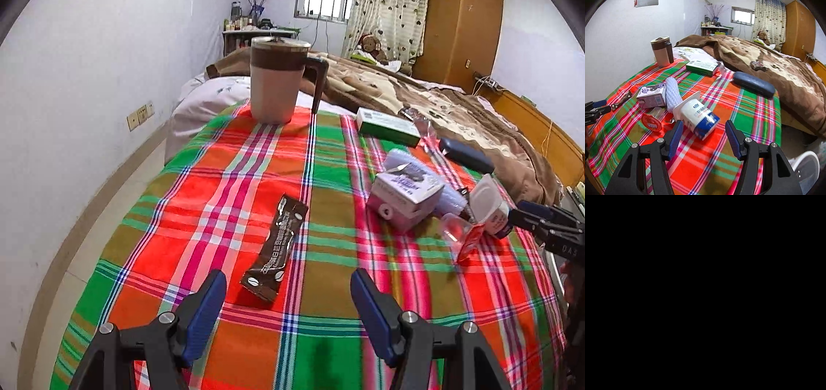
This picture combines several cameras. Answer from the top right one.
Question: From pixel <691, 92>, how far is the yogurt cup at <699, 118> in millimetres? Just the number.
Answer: 120

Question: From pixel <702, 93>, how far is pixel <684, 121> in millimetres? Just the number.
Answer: 113

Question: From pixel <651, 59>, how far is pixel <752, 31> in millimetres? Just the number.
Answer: 2374

